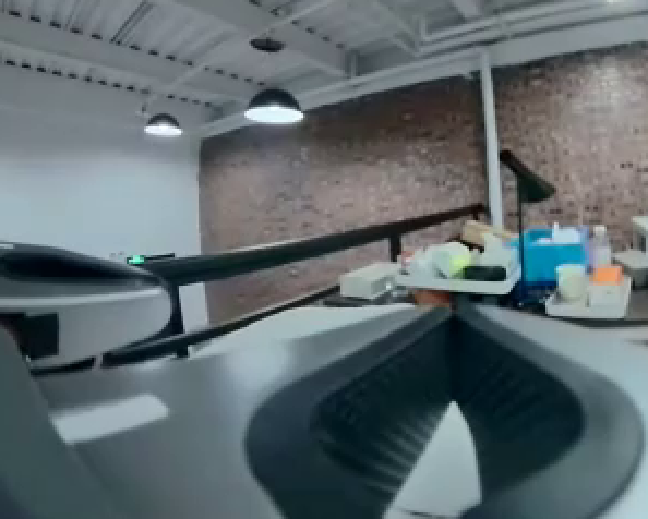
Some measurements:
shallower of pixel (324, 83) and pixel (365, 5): pixel (365, 5)
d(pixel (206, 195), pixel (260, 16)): 14.0 feet
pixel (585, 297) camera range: 2.6 feet
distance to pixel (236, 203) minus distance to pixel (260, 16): 10.2 feet
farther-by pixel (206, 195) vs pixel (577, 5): 16.7 feet
